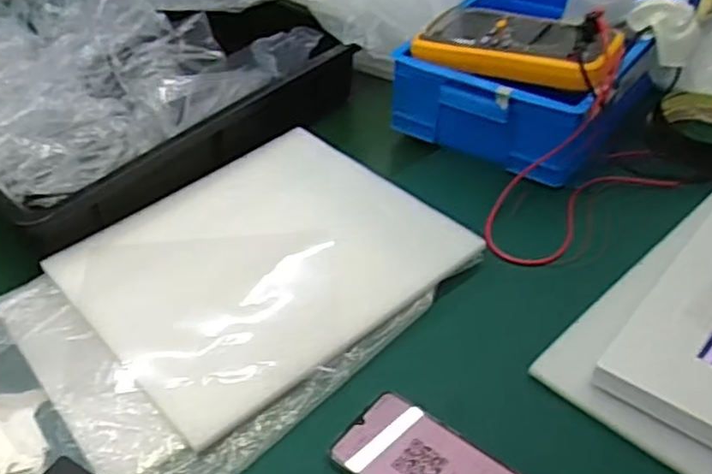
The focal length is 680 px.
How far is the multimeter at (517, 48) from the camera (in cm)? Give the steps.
Edges: (416, 35), (612, 65)
Actual size ≈ 18.7 cm
Apparent size = √((612 − 416)² + (65 − 35)²) = 198 px
Depth = focal length × actual size / apparent size = 680 × 18.7 / 198 = 64.2 cm
